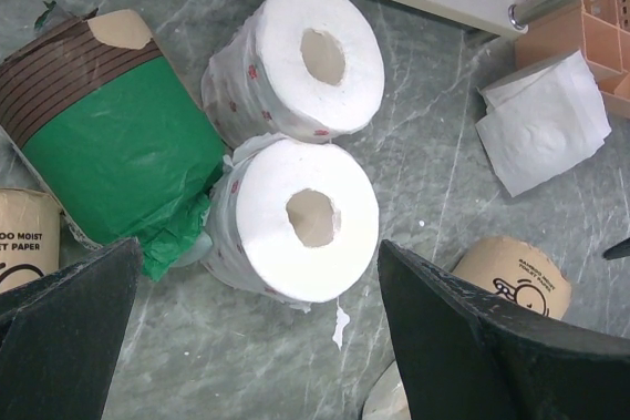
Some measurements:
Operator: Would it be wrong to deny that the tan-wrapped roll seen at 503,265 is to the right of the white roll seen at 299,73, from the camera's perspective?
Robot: yes
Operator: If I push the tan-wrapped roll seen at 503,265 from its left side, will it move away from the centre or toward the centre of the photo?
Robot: away from the centre
